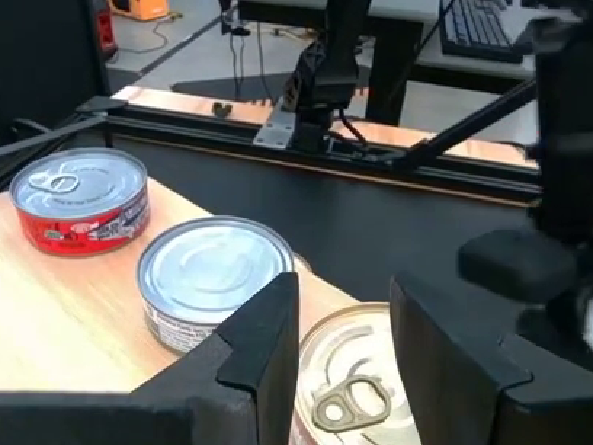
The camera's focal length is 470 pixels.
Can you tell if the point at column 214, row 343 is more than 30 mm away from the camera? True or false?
True.
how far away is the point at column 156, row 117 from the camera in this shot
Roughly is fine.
793 mm.
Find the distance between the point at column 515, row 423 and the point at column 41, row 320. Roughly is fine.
269 mm.
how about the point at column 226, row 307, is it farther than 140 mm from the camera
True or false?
True.
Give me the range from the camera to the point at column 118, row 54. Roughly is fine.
3605 mm.
